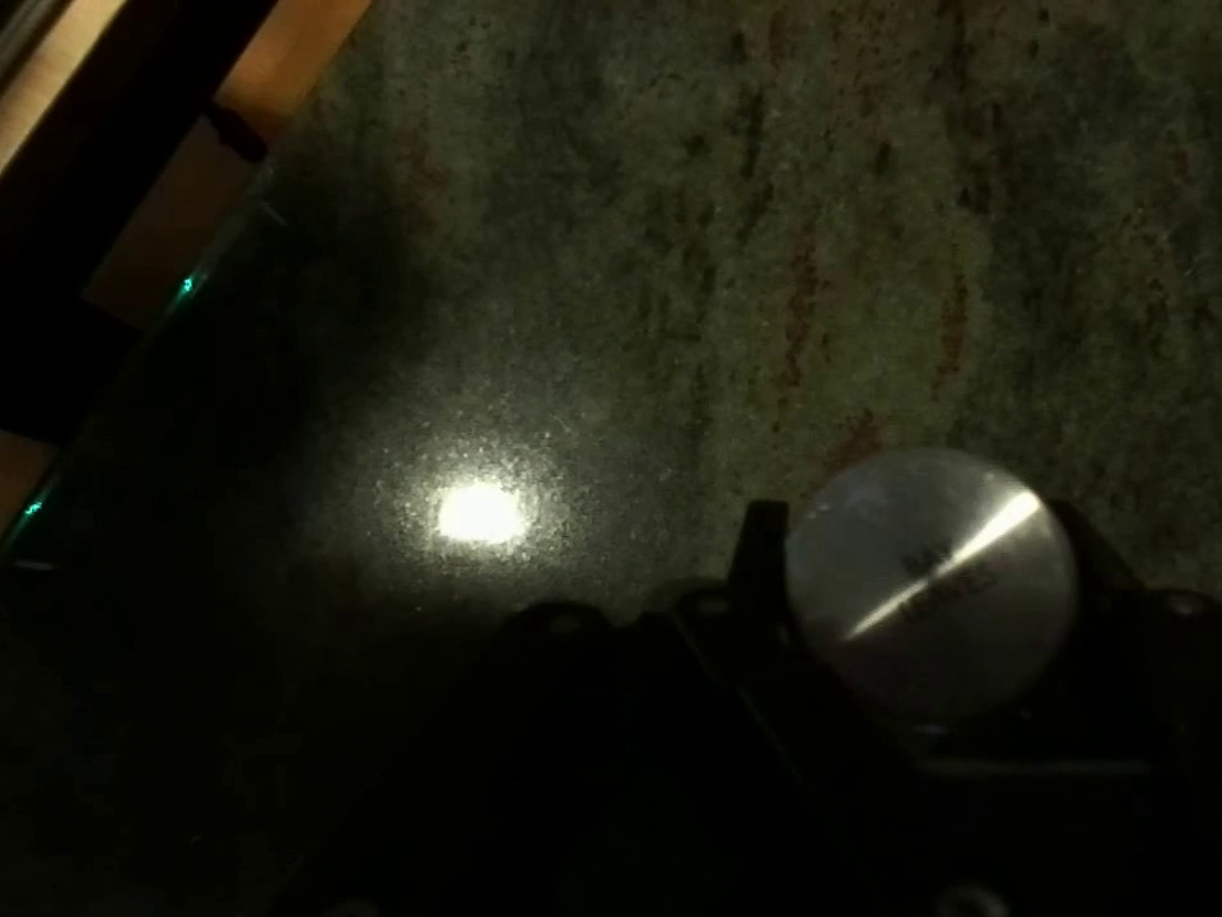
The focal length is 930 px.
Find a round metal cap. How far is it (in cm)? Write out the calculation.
Location: (931, 558)
Edge pixels: (831, 480), (1031, 680)
Size in the image = √((1031 - 831)² + (680 - 480)²) = 283 px
Physical size ≈ 4.3 cm
Distance from the camera = focal length × physical size / size in the image = 930 × 4.3 / 283 = 14.1 cm
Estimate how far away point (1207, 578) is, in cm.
34.3
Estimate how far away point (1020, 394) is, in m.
0.353
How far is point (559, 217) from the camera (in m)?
0.356
